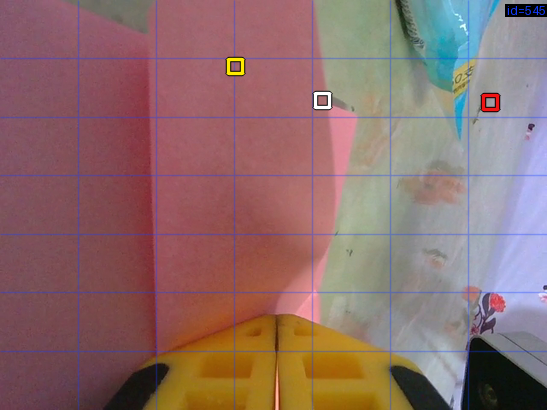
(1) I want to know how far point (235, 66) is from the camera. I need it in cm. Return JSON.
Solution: {"estimate_cm": 6.6}
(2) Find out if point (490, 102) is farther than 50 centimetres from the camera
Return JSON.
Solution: {"estimate": false}
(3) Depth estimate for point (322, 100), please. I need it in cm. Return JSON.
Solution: {"estimate_cm": 9.0}
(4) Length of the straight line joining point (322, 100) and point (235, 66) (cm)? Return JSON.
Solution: {"estimate_cm": 3.1}
